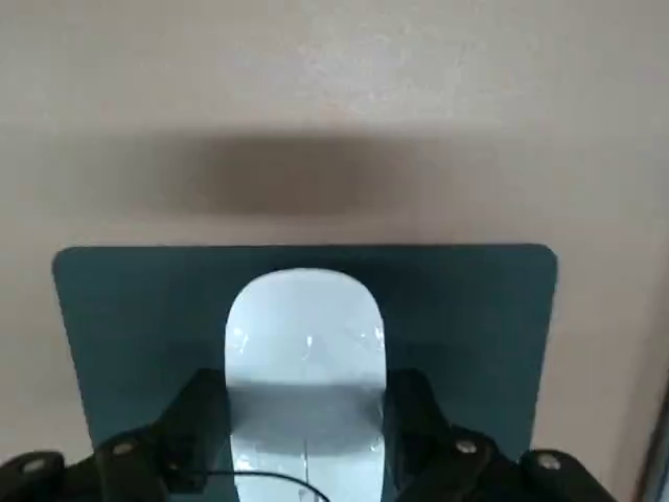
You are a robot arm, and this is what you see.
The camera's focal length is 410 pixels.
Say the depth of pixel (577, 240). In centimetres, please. Its depth is about 16 cm.
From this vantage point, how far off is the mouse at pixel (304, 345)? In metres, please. About 0.13 m from the camera.
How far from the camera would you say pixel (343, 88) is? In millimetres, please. Approximately 144 mm.
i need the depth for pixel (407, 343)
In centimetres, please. 17 cm from the camera.
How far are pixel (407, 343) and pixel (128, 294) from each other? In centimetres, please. Just about 12 cm.
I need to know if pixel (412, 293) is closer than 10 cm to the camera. no
